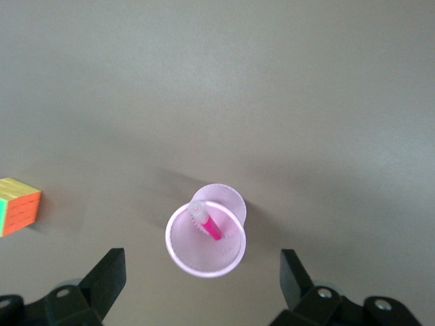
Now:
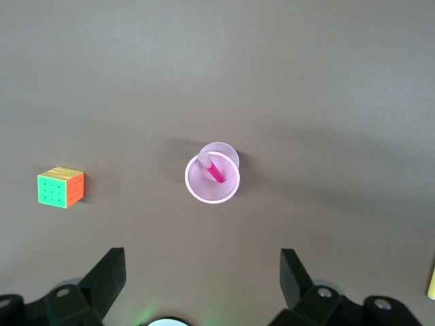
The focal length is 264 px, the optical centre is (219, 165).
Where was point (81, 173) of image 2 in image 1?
[36, 192]
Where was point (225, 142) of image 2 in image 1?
[231, 186]
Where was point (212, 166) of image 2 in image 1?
[209, 220]
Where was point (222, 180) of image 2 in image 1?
[220, 237]
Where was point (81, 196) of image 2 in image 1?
[31, 221]
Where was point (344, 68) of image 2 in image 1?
[411, 117]
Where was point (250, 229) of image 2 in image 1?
[245, 307]
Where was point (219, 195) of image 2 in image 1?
[212, 265]
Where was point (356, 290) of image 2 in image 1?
out of view
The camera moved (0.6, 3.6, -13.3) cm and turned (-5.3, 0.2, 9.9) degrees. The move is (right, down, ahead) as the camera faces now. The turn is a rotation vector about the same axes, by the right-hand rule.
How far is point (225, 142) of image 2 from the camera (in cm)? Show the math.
Same point in image 1: (231, 186)
Lens distortion: small
Without the rotation = (231, 186) rotated by (5.3, -0.2, -9.9) degrees = (231, 159)
Disparity in y = 159 - 142 = 17 px
Pixels from centre = 159 - 165 = -6 px
Depth = (focal length * move down - pixels from centre * move ahead) / disparity = (264 * 3.6 - (-6) * (-13.3)) / 17 = (950.4 - 79.8) / 17 = 870.6 / 17 = 51.2 cm
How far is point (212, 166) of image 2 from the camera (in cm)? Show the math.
Same point in image 1: (209, 220)
Lens distortion: small
Without the rotation = (209, 220) rotated by (5.3, -0.2, -9.9) degrees = (216, 196)
Disparity in y = 196 - 166 = 30 px
Pixels from centre = 196 - 165 = 31 px
Depth = (focal length * move down - pixels from centre * move ahead) / disparity = (264 * 3.6 - 31 * (-13.3)) / 30 = (950.4 - (-412.3)) / 30 = 1362.7 / 30 = 45.4 cm
